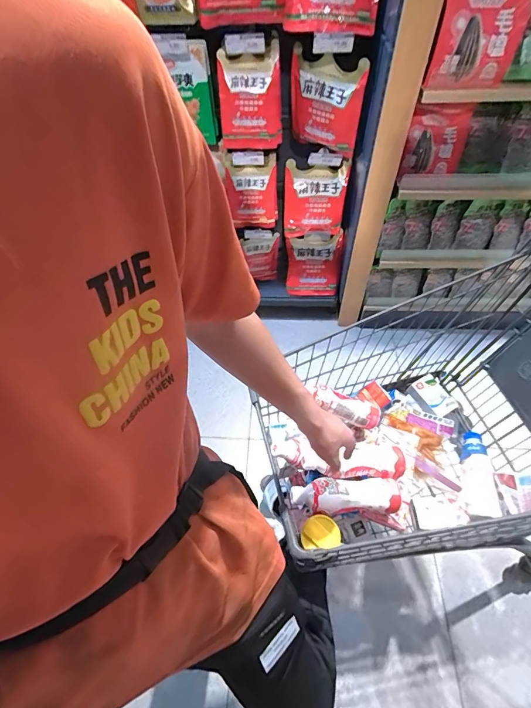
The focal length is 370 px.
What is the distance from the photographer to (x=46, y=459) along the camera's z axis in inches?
8.30

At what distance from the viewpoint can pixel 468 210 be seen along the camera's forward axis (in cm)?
123.9

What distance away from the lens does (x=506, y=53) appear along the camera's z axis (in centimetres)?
91.3

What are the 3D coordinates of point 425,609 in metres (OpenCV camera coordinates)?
(0.462, 0.738, 1.075)

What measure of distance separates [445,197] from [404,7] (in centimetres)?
53.8

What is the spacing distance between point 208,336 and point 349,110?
1.035 metres

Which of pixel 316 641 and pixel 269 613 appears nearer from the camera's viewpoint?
pixel 269 613

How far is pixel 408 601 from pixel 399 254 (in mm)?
1140

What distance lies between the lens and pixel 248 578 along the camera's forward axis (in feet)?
1.340

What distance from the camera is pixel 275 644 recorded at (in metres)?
0.459

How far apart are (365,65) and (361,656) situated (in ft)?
5.267

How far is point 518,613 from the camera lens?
107.1 cm

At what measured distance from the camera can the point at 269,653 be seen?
0.454 m

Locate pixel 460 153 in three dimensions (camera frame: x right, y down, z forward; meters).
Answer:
(0.605, -0.621, 1.151)

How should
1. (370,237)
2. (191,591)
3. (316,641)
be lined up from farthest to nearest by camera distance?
(370,237)
(316,641)
(191,591)

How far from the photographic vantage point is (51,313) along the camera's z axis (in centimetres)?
18.0

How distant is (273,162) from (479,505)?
1.222m

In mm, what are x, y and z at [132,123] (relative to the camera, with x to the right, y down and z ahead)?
(-62, -107, 173)

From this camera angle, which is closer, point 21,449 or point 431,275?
point 21,449

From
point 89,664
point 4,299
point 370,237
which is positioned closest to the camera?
point 4,299

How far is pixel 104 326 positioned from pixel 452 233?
1403mm

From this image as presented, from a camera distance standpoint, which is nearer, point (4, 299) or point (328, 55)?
point (4, 299)

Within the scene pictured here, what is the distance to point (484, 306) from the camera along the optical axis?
1.519m
